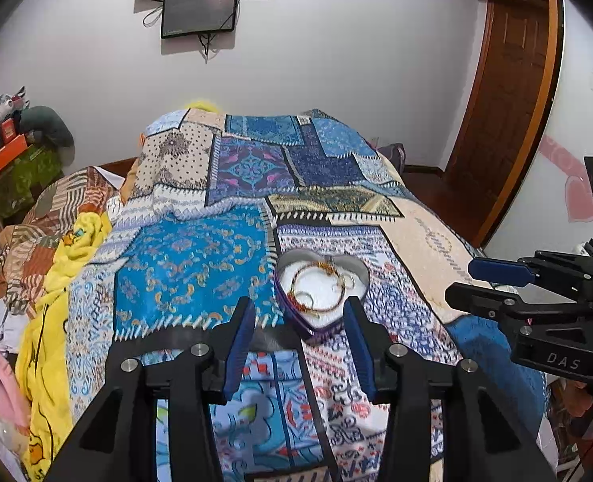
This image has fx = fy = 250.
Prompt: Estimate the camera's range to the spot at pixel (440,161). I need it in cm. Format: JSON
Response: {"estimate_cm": 198.3}

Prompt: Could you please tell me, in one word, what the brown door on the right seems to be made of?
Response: Wood

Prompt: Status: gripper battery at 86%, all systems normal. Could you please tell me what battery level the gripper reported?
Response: The gripper reported a battery level of 86%.

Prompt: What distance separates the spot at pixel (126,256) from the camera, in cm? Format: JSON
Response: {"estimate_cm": 30.1}

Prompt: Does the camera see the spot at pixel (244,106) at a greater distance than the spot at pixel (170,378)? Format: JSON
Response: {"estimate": true}

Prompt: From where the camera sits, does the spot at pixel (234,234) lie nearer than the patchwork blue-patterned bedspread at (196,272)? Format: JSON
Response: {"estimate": false}

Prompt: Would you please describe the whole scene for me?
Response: A bed with a patchwork cover stands in a room with pale walls, and a heart-shaped container holding some ring-shaped jewellery rests on it. Dark gripper fingers reach in from the bottom and right of the view, and rumpled fabrics, including a yellow one, lie along the left side. A brown door is on the right, and part of a dark screen is mounted on the wall at the back.

